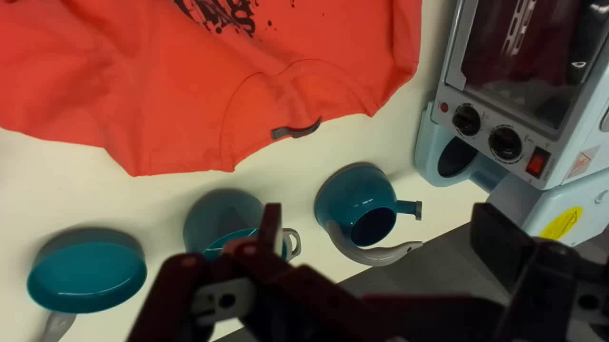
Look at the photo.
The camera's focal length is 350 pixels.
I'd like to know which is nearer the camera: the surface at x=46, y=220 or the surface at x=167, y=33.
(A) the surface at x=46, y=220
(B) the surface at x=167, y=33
B
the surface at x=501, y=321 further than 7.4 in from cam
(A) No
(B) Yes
A
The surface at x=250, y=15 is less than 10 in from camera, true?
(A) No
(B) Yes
A
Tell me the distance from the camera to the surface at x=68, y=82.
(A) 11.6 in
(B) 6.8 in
A
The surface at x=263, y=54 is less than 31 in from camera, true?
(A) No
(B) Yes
B
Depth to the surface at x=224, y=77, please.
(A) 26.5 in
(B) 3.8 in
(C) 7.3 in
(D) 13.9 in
D
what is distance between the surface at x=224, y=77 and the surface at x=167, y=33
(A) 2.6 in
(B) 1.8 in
A
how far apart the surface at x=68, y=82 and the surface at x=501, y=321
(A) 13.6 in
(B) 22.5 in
A
